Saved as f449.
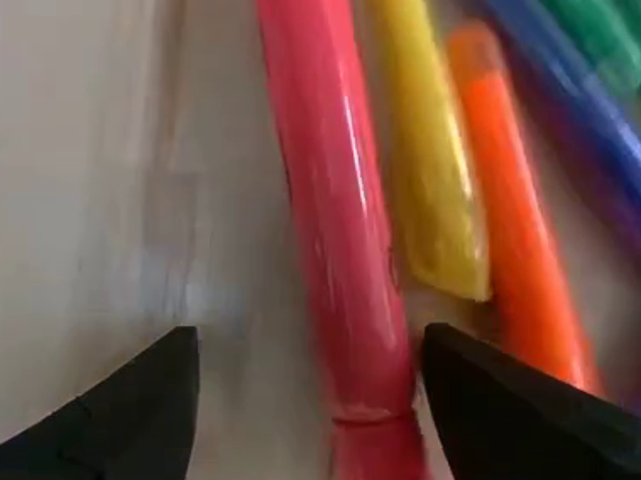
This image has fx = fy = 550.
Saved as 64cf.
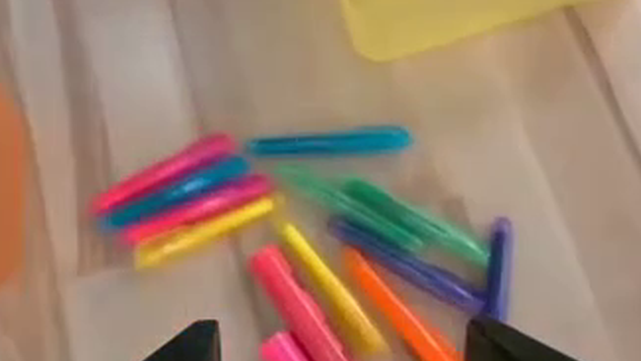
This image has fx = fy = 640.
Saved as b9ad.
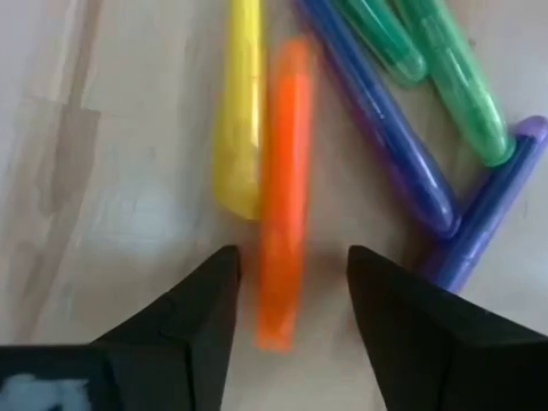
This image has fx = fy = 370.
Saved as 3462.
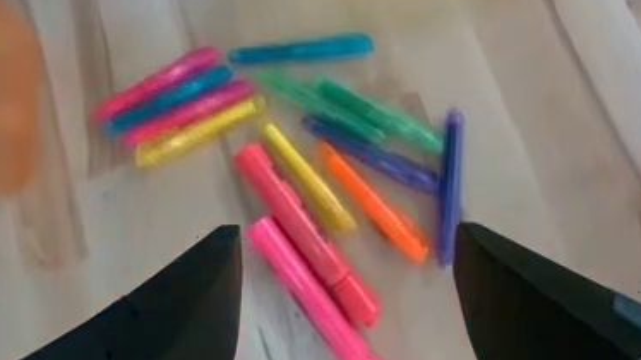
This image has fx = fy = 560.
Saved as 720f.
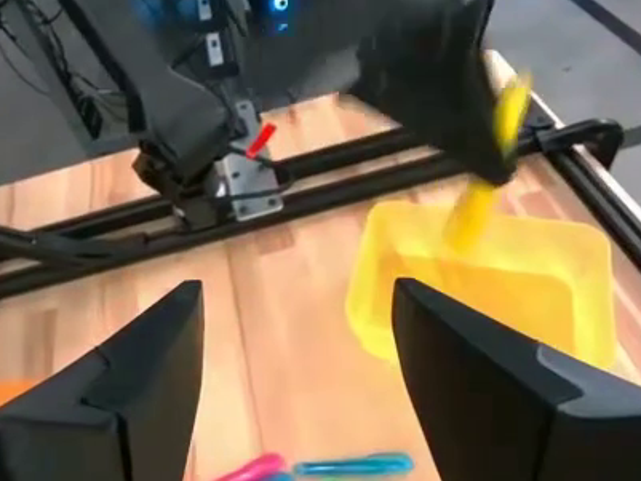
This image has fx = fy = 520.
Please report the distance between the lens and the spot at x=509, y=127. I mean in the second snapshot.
approx. 34.8 cm
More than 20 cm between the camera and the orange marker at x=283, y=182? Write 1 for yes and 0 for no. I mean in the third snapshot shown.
0
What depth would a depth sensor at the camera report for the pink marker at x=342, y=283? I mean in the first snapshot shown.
approx. 9.6 cm
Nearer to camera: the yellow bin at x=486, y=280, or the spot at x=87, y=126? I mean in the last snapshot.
the yellow bin at x=486, y=280
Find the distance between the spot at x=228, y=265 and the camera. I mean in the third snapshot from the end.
approx. 9.1 cm
